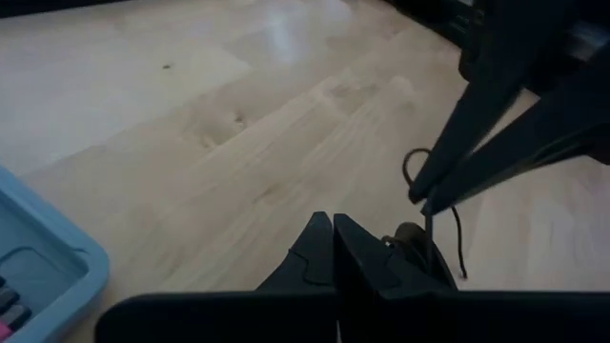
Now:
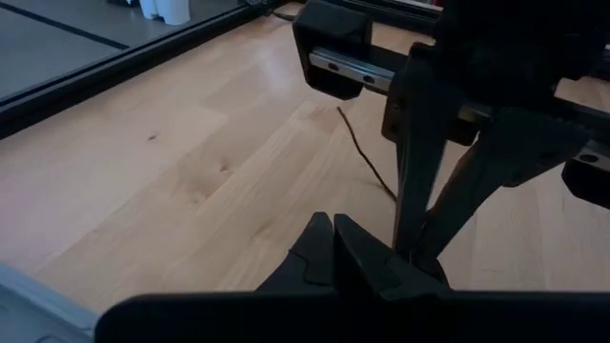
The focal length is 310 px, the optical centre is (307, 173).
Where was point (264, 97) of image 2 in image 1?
[290, 58]
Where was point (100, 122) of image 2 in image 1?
[113, 34]
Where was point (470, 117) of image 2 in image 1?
moved
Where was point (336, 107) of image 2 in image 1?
[361, 89]
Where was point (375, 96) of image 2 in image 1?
[399, 89]
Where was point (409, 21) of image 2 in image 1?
[444, 24]
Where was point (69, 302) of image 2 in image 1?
[61, 217]
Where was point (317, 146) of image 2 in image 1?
[336, 123]
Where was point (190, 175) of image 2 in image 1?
[202, 117]
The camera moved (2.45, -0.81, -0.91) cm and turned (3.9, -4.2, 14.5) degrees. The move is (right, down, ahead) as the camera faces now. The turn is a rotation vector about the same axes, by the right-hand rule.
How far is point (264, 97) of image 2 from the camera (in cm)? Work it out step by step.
Same point in image 1: (290, 58)
Lens distortion: small
With the camera's turn undone = (290, 58) rotated by (-3.9, 4.2, -14.5) degrees = (288, 87)
Disparity in x = 288 - 264 = 24 px
Pixels from centre = 288 - 307 = -19 px
Depth = (focal length * move right - pixels from centre * move ahead) / disparity = (310 * 2.45 - (-19) * (-0.91)) / 24 = (759.5 - 17.29) / 24 = 742.21 / 24 = 30.9 cm
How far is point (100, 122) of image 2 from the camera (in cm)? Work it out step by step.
Same point in image 1: (113, 34)
Lens distortion: small
With the camera's turn undone = (113, 34) rotated by (-3.9, 4.2, -14.5) degrees = (123, 110)
Disparity in x = 123 - 100 = 23 px
Pixels from centre = 123 - 307 = -184 px
Depth = (focal length * move right - pixels from centre * move ahead) / disparity = (310 * 2.45 - (-184) * (-0.91)) / 23 = (759.5 - 167.44) / 23 = 592.06 / 23 = 25.7 cm
